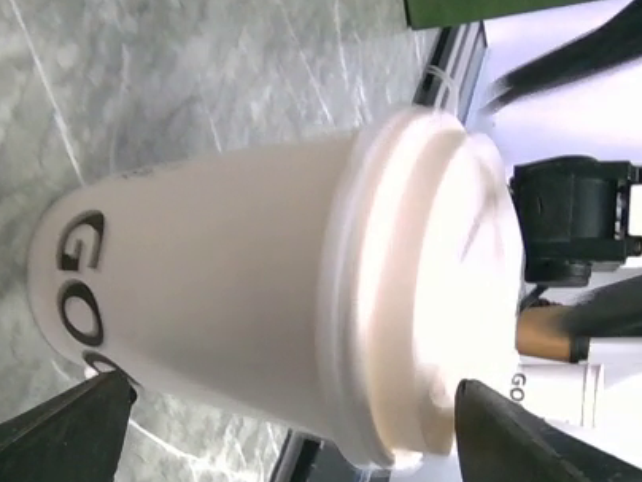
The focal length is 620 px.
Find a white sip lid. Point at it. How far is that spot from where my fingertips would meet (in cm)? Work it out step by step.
Where the fingertips would meet: at (287, 390), depth ≈ 14.9 cm
White sip lid: at (421, 271), depth ≈ 12.1 cm
Forward = object depth − fingertip depth = 12.1 − 14.9 = -2.8 cm
Right of the fingertips ≈ 2.7 cm
Down from the fingertips ≈ -2.6 cm
Total distance = √(forward² + right² + down²) = √((-2.8)² + 2.7² + (-2.6)²) = 4.7 cm
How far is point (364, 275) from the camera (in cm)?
11.8
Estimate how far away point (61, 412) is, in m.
0.114
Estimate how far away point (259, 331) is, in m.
0.134
